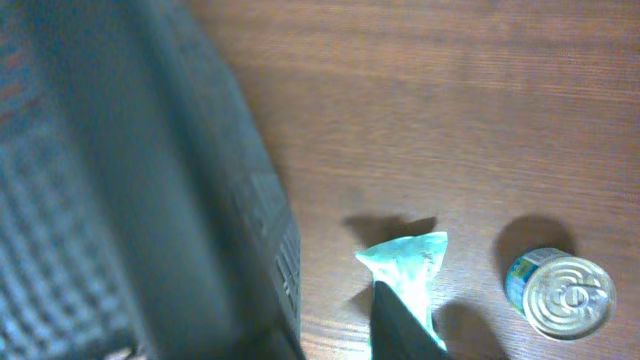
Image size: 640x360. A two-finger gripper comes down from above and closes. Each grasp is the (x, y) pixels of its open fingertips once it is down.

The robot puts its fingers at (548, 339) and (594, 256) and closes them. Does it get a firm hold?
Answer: Yes

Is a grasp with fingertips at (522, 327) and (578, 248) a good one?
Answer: Yes

